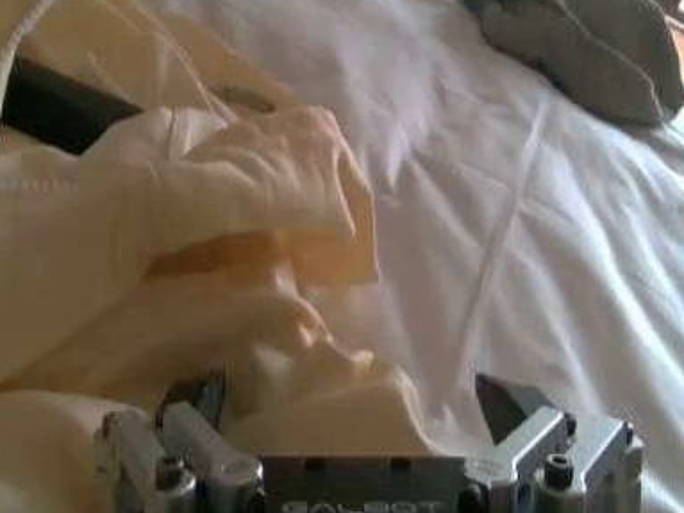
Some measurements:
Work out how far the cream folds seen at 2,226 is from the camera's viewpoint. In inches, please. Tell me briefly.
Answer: The range from the camera to the cream folds seen at 2,226 is 7.0 in.
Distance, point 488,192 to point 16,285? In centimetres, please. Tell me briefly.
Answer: In the real scene, point 488,192 and point 16,285 are separated by 34.3 cm, point to point.
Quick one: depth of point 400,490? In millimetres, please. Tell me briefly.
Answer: Point 400,490 appears at a camera distance of 132 mm.
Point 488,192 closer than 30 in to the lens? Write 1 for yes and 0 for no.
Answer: 1
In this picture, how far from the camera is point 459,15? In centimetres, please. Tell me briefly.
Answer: The depth of point 459,15 is 86.6 cm.
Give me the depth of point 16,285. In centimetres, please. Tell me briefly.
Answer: Measured from the camera, point 16,285 is 17.6 cm away.
